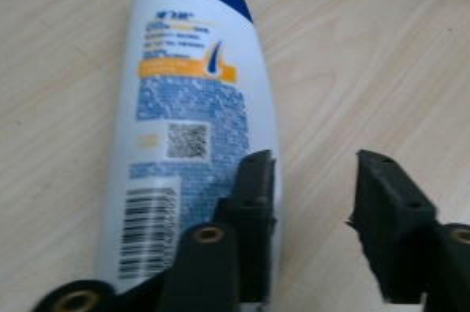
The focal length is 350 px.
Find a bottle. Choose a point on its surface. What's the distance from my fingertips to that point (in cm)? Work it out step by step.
Where the fingertips would meet: pixel (314, 179), depth: about 11.4 cm
Bottle: pixel (187, 124), depth: about 11.8 cm
Forward = object depth - fingertip depth = 11.8 - 11.4 = 0.4 cm
Right of the fingertips: about -4.3 cm
Down from the fingertips: about -1.8 cm
Distance = sqrt(forward^2 + right^2 + down^2) = sqrt(0.4^2 + (-4.3)^2 + (-1.8)^2) = 4.7 cm
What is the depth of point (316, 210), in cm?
14.7
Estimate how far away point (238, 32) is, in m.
0.141
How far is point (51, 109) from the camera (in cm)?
15.2
